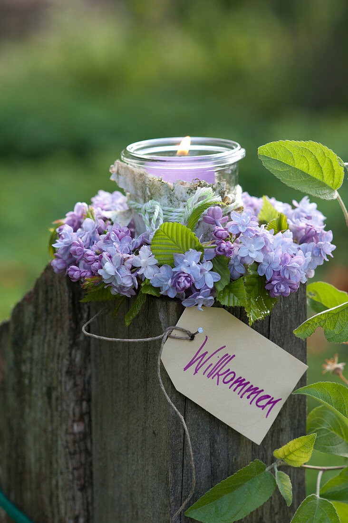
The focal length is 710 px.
estimated depth of the light purple lilac cluster seen at <192, 266> - 43.4 cm
the point at <267, 297> camera range - 45.5 cm
Euclidean distance the candle seen at <187, 158> to the green leaf seen at <304, 167> - 7.7 cm
the candle seen at <187, 158> distance from lens - 47.4 cm
the green leaf seen at <304, 167> camera distance - 45.9 cm
